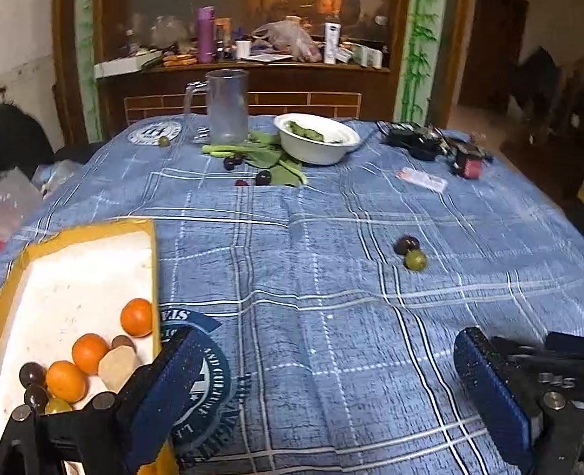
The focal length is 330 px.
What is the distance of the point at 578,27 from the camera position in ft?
7.91

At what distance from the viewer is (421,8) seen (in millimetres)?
1067

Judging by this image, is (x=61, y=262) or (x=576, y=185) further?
(x=576, y=185)

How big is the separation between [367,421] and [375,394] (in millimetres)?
25

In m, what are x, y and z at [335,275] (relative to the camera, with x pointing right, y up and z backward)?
(0.045, -0.040, -0.342)

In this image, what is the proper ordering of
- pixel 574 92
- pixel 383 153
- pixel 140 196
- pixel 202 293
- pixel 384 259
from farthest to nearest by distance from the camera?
1. pixel 574 92
2. pixel 383 153
3. pixel 140 196
4. pixel 384 259
5. pixel 202 293

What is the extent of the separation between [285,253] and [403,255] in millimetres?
140

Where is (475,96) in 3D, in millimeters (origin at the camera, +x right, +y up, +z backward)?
(2494, 1975, -3804)

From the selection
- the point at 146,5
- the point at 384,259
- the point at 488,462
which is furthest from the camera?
the point at 146,5

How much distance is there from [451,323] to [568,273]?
0.740ft

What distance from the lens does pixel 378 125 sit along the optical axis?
745 millimetres

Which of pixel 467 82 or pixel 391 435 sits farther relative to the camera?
pixel 467 82

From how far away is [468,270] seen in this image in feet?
1.16

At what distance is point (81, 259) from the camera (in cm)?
33.5

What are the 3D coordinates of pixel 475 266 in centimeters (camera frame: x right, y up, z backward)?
(22.2, -3.6, -35.8)

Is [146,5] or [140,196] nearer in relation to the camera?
[140,196]

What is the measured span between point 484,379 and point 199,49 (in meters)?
1.33

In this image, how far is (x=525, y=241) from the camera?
397 millimetres

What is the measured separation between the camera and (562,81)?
2.19 m

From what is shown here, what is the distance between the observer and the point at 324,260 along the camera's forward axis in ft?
1.15

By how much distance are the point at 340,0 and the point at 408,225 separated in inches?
45.20

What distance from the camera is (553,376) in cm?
13.0

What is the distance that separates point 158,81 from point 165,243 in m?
1.04
